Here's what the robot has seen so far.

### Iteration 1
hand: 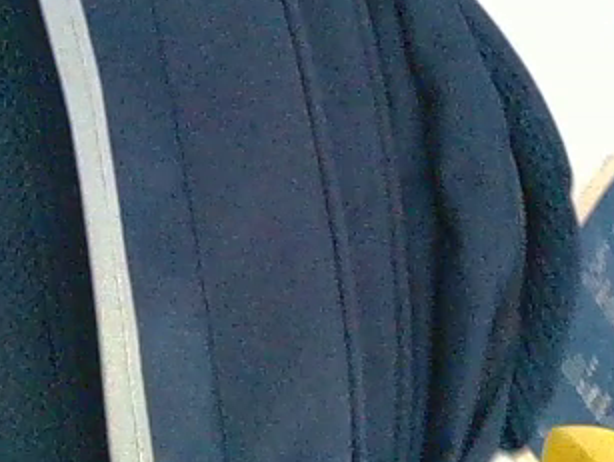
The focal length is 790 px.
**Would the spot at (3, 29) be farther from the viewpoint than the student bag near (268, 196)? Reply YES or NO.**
NO


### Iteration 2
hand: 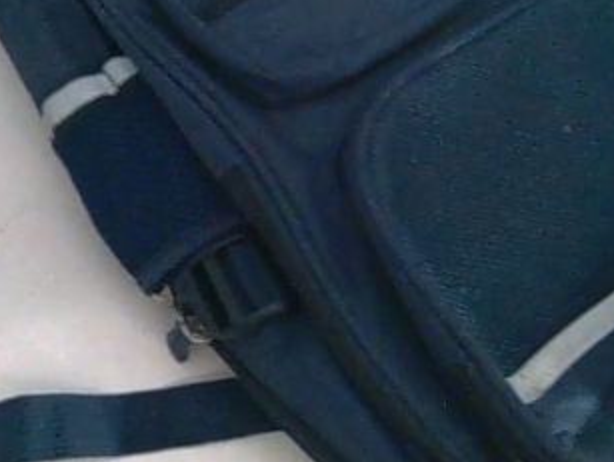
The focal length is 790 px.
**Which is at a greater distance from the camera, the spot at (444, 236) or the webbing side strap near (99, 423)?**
the webbing side strap near (99, 423)

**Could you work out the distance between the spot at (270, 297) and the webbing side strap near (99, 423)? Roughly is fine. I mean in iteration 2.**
about 4 inches

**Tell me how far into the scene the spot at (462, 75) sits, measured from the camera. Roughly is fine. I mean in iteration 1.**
about 8 inches

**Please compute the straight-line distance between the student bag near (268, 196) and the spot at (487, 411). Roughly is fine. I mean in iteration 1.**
about 4 inches

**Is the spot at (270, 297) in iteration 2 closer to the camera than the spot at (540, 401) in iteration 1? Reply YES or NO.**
NO

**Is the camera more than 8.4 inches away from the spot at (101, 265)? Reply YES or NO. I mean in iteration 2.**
YES

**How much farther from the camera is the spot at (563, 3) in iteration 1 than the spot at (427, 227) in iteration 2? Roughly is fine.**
3 inches

